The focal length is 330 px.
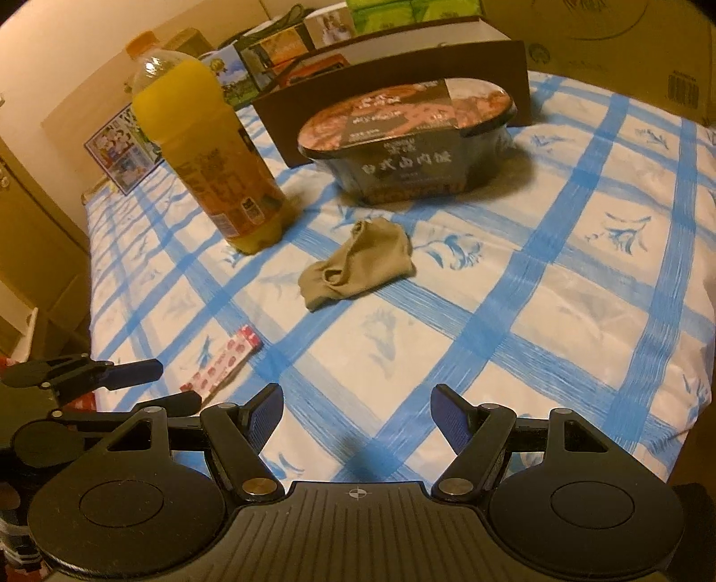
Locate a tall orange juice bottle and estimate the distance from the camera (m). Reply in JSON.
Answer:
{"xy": [210, 166], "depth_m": 0.274}

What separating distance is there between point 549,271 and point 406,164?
0.493ft

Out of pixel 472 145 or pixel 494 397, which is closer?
pixel 494 397

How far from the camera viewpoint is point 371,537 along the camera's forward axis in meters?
0.04

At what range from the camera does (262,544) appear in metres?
0.04

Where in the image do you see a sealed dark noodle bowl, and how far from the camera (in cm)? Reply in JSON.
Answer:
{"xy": [412, 143], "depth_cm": 24.8}

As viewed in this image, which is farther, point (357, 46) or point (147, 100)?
point (357, 46)

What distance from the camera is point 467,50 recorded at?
0.881ft

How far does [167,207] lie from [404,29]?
544 mm

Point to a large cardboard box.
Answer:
(627, 45)

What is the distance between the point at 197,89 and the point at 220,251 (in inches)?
7.99

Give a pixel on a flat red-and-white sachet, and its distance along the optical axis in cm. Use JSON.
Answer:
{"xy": [224, 363], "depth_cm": 27.5}

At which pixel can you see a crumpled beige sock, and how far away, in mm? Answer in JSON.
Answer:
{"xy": [358, 264], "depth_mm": 267}

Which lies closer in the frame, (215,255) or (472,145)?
(472,145)

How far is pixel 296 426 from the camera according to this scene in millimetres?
224

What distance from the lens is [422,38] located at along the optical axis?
1.406 ft

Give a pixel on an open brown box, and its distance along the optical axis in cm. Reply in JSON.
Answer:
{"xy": [403, 67], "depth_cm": 29.8}

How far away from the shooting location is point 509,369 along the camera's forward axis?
7.73 inches

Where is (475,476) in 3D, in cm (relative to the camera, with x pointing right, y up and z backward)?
(2.4, -3.5, -6.0)

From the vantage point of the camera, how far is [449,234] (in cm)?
27.5

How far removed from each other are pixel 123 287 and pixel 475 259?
50.1 centimetres

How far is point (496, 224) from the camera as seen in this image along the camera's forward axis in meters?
0.27

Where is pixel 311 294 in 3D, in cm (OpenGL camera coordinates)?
(-3.8, 1.2, -27.4)
